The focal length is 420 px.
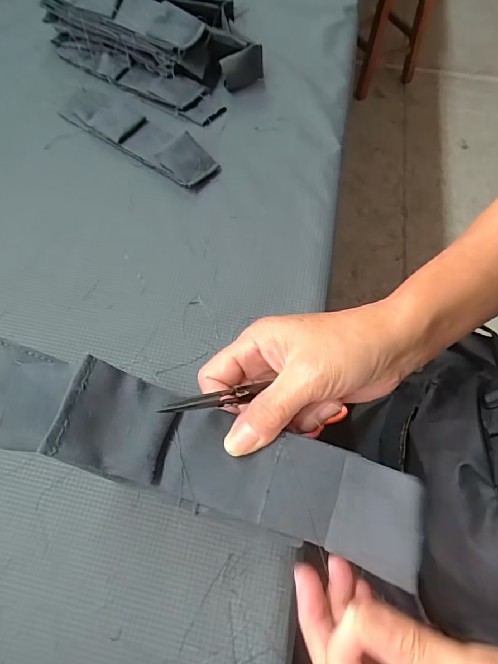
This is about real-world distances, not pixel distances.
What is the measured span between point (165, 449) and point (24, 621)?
0.166 meters

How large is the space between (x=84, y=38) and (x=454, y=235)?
122.0 cm

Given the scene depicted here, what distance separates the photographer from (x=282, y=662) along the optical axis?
261mm

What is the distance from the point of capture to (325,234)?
15.93 inches

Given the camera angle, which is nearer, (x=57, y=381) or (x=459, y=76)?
(x=57, y=381)

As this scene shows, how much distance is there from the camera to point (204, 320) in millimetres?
359

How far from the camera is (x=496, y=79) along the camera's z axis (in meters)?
1.704

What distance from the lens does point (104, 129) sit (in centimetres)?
46.2

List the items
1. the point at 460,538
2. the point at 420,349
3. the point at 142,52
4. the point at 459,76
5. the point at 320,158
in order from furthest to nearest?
the point at 459,76, the point at 142,52, the point at 320,158, the point at 460,538, the point at 420,349

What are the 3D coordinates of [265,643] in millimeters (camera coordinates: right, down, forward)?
(10, 191, 263)

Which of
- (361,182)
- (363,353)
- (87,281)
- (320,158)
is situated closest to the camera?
(363,353)

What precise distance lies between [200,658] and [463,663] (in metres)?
0.159

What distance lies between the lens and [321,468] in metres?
0.208

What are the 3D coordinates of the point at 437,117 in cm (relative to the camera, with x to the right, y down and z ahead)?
(74.7, -84.8, 161.5)

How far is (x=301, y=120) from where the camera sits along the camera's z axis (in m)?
0.476

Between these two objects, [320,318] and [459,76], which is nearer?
[320,318]

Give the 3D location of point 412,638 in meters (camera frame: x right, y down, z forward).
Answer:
(0.069, 0.130, 0.181)

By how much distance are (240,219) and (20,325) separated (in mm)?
222

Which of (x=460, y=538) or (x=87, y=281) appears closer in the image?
(x=460, y=538)

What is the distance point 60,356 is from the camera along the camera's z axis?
347 mm

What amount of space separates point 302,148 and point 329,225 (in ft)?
0.362

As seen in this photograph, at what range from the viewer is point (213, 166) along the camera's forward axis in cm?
43.7

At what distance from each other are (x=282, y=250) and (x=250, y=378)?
0.199 metres
